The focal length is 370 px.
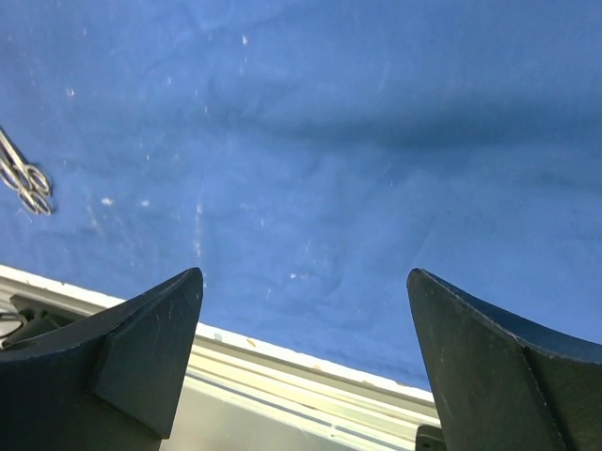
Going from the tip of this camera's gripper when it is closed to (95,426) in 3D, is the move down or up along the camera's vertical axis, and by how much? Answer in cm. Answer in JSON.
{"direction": "down", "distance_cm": 2.2}

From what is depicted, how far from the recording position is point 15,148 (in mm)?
340

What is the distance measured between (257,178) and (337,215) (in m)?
0.058

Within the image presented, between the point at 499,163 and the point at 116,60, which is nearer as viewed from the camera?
the point at 499,163

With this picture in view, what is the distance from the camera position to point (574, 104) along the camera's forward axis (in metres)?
0.148

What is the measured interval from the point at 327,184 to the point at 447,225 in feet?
0.237

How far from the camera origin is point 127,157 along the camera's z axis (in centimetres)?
27.5

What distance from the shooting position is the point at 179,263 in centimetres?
33.1

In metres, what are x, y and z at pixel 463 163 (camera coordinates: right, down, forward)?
(0.076, -0.033, 0.182)

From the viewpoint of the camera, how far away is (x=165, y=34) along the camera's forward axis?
20.7cm

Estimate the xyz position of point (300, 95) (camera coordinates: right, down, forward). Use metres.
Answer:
(-0.004, -0.070, 0.191)

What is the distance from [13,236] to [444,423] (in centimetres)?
52.4

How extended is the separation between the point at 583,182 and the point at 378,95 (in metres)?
0.101

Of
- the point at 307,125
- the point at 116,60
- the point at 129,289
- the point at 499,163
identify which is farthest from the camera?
the point at 129,289

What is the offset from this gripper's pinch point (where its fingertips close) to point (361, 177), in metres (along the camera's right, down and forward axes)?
(0.031, -0.049, 0.061)

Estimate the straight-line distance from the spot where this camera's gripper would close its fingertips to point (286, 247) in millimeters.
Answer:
117

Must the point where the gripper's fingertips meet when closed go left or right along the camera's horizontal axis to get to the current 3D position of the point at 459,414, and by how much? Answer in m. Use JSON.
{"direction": "right", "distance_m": 0.042}

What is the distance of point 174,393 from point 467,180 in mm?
161

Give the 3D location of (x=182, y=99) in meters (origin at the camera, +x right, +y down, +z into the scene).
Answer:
(-0.076, -0.080, 0.222)

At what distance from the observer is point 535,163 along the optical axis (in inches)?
6.62

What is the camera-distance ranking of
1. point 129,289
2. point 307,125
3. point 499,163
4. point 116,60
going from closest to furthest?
point 499,163 → point 307,125 → point 116,60 → point 129,289

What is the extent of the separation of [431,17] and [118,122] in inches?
8.33

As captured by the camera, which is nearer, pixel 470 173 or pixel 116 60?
pixel 470 173

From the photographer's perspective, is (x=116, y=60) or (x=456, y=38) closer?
(x=456, y=38)

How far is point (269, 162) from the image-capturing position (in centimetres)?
23.0

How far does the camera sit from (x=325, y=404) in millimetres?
366

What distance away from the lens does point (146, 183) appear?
0.286 meters
